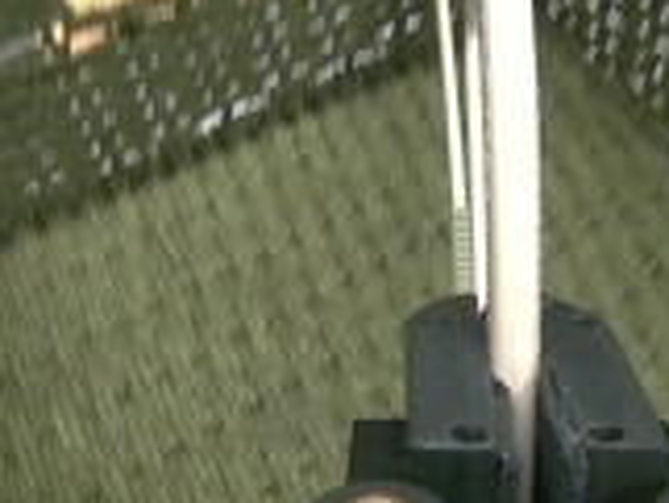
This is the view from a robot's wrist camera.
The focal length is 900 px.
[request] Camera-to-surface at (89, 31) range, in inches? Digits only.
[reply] 11.5
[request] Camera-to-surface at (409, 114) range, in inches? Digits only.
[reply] 13.2
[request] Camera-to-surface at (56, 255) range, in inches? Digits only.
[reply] 12.4
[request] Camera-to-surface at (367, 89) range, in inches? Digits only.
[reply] 13.6
